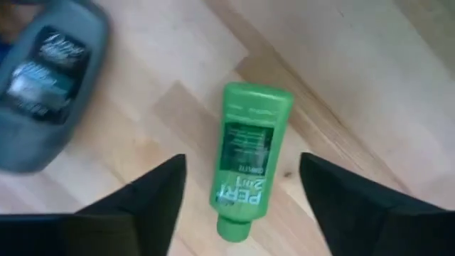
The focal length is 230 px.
Input: Which sideways direction, left or right, would not bring the gripper nearer to the grey bottle seen at column 46, row 84 as the camera sees it?
Output: Right
Input: Suppose the image were accidentally flipped top-to-bottom. On which side of centre would the grey bottle seen at column 46, row 84 then be, left or right?
Output: Left
